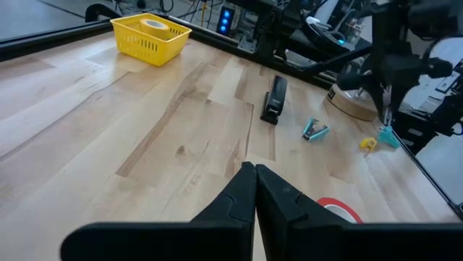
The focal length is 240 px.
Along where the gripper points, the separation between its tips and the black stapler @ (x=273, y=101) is 33.6 centimeters.
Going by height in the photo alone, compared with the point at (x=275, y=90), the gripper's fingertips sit lower.
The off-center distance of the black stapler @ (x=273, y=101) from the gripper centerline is 6.4 centimeters to the right.
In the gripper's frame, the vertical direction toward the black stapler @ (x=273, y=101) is down.
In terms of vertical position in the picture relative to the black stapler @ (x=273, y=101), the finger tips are further down.
